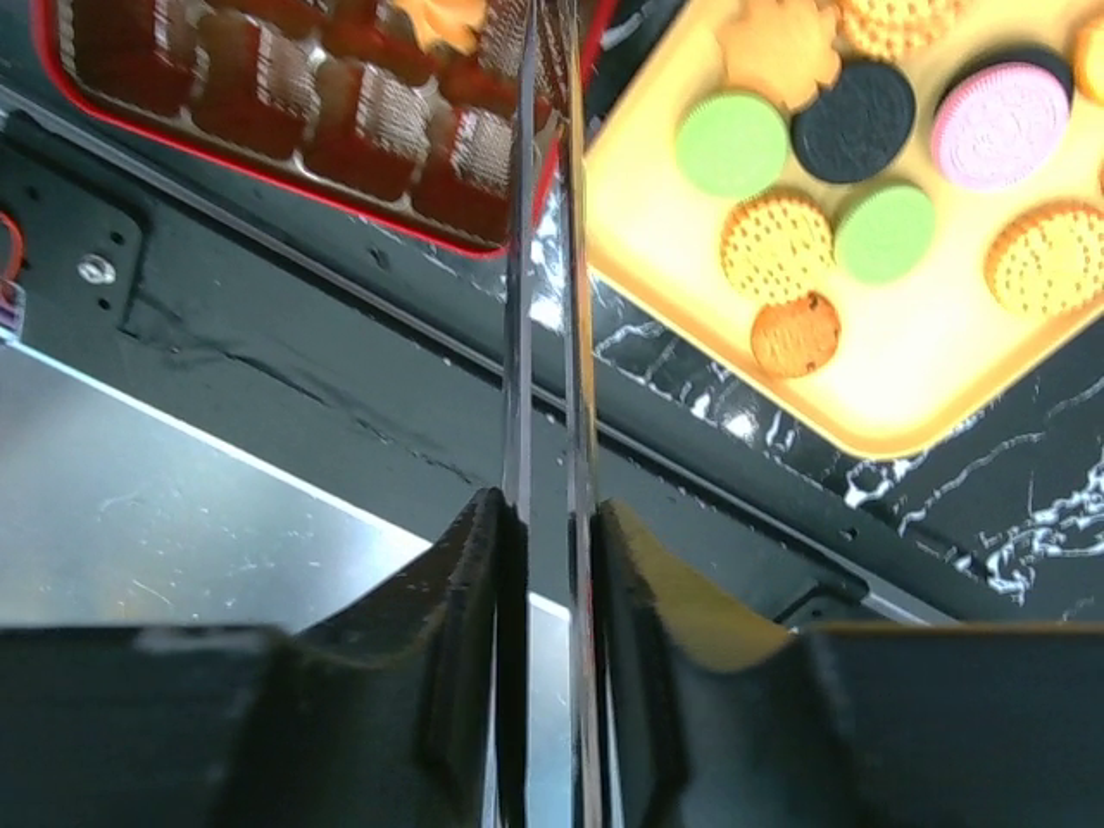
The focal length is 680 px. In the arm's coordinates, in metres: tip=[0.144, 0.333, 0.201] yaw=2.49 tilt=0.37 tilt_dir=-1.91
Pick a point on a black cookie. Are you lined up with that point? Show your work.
Black cookie: pixel (849, 137)
Spot straight below the gripper: (601, 269)
Error right in the picture ≈ 0.095 m
Error up in the picture ≈ 0.056 m
Picture right, in the arm's axes = (cos(yaw), sin(yaw)) = (cos(2.49), sin(2.49)) = (-0.795, 0.606)
Picture up, in the arm's axes = (-sin(yaw), cos(yaw)) = (-0.606, -0.795)
Move = error right × picture right + error up × picture up = 0.095 × (-0.795, 0.606) + 0.056 × (-0.606, -0.795) = (-0.109, 0.013) m
Goal = tip + move = (0.144, 0.333) + (-0.109, 0.013) = (0.035, 0.346) m
Length of the move = √((-0.109)² + 0.013²) = 0.110 m
Lined up (within 0.02 m)? 0.110 ≥ 0.02, so no
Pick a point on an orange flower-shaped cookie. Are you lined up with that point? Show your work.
Orange flower-shaped cookie: pixel (780, 52)
Spot straight below the gripper: (601, 269)
Error right in the picture ≈ 0.064 m
Error up in the picture ≈ 0.086 m
Picture right, in the arm's axes = (cos(yaw), sin(yaw)) = (cos(2.49), sin(2.49)) = (-0.795, 0.606)
Picture up, in the arm's axes = (-sin(yaw), cos(yaw)) = (-0.606, -0.795)
Move = error right × picture right + error up × picture up = 0.064 × (-0.795, 0.606) + 0.086 × (-0.606, -0.795) = (-0.103, -0.030) m
Goal = tip + move = (0.144, 0.333) + (-0.103, -0.030) = (0.041, 0.303) m
Length of the move = √((-0.103)² + (-0.030)²) = 0.107 m
Lined up (within 0.02 m)? 0.107 ≥ 0.02, so no
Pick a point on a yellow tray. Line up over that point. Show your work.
Yellow tray: pixel (928, 349)
Spot straight below the gripper: (601, 269)
Error right in the picture ≈ 0.155 m
Error up in the picture ≈ -0.038 m
Picture right, in the arm's axes = (cos(yaw), sin(yaw)) = (cos(2.49), sin(2.49)) = (-0.795, 0.606)
Picture up, in the arm's axes = (-sin(yaw), cos(yaw)) = (-0.606, -0.795)
Move = error right × picture right + error up × picture up = 0.155 × (-0.795, 0.606) + (-0.038) × (-0.606, -0.795) = (-0.100, 0.124) m
Goal = tip + move = (0.144, 0.333) + (-0.100, 0.124) = (0.044, 0.457) m
Length of the move = √((-0.100)² + 0.124²) = 0.159 m
Lined up before moving (within 0.02 m)? 0.159 ≥ 0.02, so no
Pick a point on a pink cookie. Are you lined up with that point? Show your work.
Pink cookie: pixel (1003, 121)
Spot straight below the gripper: (601, 269)
Error right in the picture ≈ 0.148 m
Error up in the picture ≈ 0.063 m
Picture right, in the arm's axes = (cos(yaw), sin(yaw)) = (cos(2.49), sin(2.49)) = (-0.795, 0.606)
Picture up, in the arm's axes = (-sin(yaw), cos(yaw)) = (-0.606, -0.795)
Move = error right × picture right + error up × picture up = 0.148 × (-0.795, 0.606) + 0.063 × (-0.606, -0.795) = (-0.156, 0.040) m
Goal = tip + move = (0.144, 0.333) + (-0.156, 0.040) = (-0.012, 0.373) m
Length of the move = √((-0.156)² + 0.040²) = 0.161 m
Lined up (within 0.02 m)? 0.161 ≥ 0.02, so no
